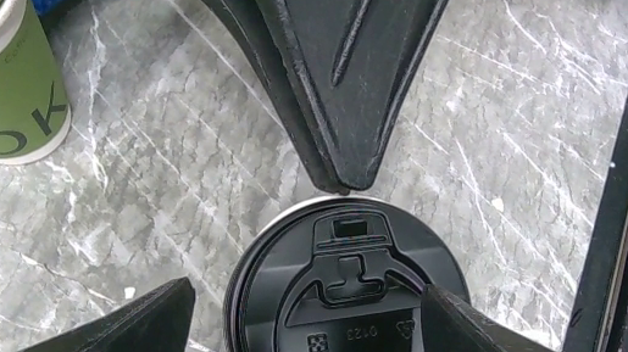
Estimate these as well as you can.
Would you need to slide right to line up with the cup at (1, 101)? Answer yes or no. No.
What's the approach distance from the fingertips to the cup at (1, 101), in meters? Roughly 0.100 m.
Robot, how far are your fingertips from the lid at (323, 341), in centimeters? Roughly 1.6 cm.
